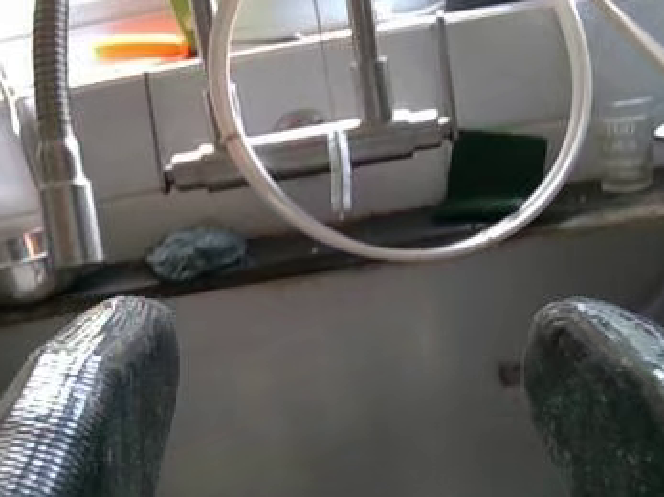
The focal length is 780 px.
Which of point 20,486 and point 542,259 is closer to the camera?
point 20,486

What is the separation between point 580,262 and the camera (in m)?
0.502

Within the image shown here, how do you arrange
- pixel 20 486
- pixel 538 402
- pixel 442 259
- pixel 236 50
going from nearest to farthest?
pixel 20 486 < pixel 538 402 < pixel 442 259 < pixel 236 50

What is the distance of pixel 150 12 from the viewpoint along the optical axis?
0.561 m

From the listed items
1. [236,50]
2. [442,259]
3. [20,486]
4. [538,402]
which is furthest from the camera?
[236,50]

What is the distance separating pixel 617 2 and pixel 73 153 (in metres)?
0.388

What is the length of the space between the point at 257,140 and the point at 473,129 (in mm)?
153

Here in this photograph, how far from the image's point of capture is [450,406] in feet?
1.723

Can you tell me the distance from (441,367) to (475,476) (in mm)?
89

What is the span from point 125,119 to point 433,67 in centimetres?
21.0

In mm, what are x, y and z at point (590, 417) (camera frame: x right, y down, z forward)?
(29, 19, 86)

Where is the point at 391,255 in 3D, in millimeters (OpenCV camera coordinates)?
(36, 4, 473)

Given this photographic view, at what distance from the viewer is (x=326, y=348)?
0.511 metres

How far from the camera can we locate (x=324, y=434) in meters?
0.527

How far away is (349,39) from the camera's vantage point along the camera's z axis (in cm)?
50.2

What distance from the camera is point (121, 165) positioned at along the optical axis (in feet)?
1.720

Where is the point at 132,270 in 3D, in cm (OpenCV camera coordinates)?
(-13.7, 1.5, 51.8)

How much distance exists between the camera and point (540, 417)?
4.06 inches

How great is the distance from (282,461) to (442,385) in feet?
0.410

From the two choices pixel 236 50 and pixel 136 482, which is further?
pixel 236 50

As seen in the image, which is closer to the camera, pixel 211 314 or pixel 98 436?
pixel 98 436

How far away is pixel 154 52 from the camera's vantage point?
0.551 meters

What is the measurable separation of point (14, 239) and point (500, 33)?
364 millimetres
